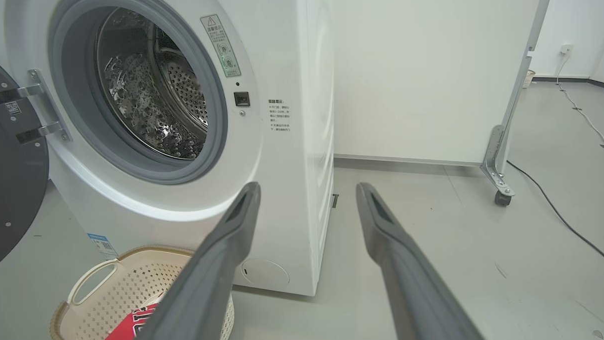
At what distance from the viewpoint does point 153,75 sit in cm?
73.1

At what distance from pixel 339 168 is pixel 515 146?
903 millimetres

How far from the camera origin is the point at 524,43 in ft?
2.298

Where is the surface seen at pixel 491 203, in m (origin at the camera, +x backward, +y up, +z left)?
(-0.829, -0.112, -0.646)

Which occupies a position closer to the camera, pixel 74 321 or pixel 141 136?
pixel 74 321

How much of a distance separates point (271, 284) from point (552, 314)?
61.4cm

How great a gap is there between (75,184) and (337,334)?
0.615m

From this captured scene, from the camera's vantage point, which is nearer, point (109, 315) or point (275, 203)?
point (275, 203)

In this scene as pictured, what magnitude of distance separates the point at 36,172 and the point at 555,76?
409.8 cm

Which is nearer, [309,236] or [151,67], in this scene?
[309,236]

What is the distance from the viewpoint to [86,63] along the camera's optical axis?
42.7 centimetres

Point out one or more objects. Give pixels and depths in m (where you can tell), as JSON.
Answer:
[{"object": "cream basket", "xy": [124, 282], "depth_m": 0.493}, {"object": "dark cable", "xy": [563, 217]}, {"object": "white washing machine", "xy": [288, 62], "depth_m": 0.304}, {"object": "red numbered clothes", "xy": [128, 329], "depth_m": 0.406}, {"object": "castor leg", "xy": [498, 183], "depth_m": 0.829}]

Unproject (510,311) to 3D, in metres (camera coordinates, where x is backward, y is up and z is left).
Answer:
(-0.506, -0.308, -0.456)

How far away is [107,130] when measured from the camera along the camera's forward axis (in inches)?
18.45

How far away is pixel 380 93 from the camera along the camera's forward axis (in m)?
0.849

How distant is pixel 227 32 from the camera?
315 mm

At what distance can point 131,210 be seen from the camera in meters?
0.486

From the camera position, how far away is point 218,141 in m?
0.388
